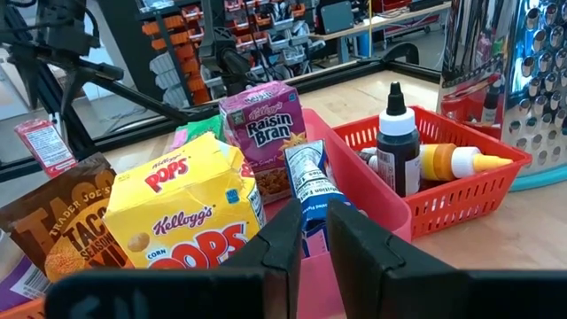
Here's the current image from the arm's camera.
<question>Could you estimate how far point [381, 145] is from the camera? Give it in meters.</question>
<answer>~0.239 m</answer>
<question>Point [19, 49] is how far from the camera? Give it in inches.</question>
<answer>~19.9 in</answer>
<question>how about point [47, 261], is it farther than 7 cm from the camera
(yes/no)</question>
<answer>yes</answer>
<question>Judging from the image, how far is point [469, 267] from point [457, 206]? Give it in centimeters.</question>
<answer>~4.5 cm</answer>
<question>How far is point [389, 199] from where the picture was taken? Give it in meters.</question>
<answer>~0.193 m</answer>
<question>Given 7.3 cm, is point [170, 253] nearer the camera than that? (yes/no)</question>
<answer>no</answer>
